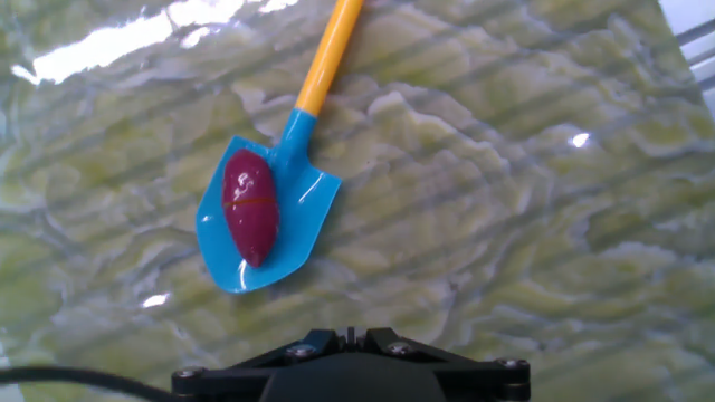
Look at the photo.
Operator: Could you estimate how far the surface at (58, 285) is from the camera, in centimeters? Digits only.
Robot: 42.3
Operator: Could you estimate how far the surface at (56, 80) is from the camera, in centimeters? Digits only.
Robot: 42.8
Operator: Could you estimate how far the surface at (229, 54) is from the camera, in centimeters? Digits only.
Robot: 41.9
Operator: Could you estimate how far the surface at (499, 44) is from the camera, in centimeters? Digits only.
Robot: 40.5
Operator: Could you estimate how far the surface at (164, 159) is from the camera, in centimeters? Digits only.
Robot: 42.0
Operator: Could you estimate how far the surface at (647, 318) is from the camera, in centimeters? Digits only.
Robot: 39.2
